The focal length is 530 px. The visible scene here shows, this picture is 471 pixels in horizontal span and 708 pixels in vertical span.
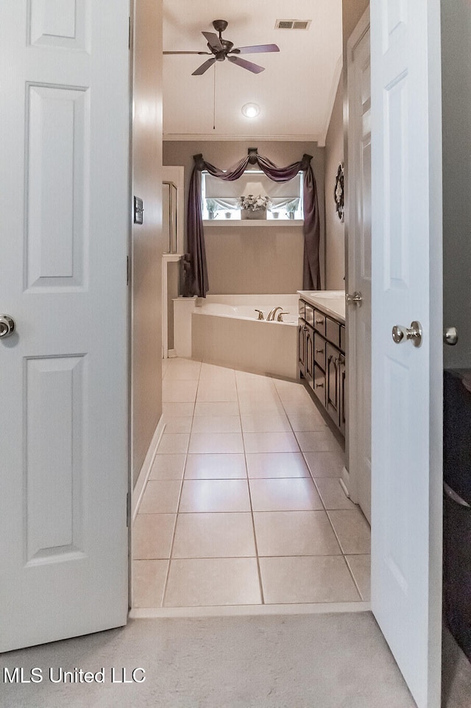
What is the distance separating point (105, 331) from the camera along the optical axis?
1.56m

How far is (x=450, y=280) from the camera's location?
5.37 feet

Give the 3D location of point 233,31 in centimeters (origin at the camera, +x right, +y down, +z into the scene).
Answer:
(-2, -311, 514)

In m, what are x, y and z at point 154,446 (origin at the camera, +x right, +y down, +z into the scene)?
(-0.50, 0.56, 3.25)

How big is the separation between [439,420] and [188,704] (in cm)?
93

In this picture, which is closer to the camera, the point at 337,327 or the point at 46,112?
the point at 46,112

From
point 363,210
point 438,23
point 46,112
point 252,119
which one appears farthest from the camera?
point 252,119

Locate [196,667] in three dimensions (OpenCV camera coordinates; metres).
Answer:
(-0.11, 0.85, 1.45)

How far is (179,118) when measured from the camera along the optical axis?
661 centimetres

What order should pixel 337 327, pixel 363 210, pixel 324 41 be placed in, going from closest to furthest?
pixel 363 210 < pixel 337 327 < pixel 324 41

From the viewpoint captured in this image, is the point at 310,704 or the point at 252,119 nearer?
the point at 310,704

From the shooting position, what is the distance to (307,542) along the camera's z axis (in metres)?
2.16

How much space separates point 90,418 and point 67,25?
3.61 ft

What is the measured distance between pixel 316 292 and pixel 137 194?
2.88m

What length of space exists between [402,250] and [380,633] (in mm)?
1122

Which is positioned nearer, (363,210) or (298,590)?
(298,590)

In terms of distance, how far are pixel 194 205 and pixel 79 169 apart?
5.53 m

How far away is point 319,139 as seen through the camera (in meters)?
6.88

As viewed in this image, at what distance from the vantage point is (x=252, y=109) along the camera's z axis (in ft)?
21.1

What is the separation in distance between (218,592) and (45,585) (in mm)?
585

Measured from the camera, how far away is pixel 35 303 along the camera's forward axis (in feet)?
4.86

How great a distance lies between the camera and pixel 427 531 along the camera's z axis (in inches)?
49.1

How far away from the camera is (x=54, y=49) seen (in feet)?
4.78
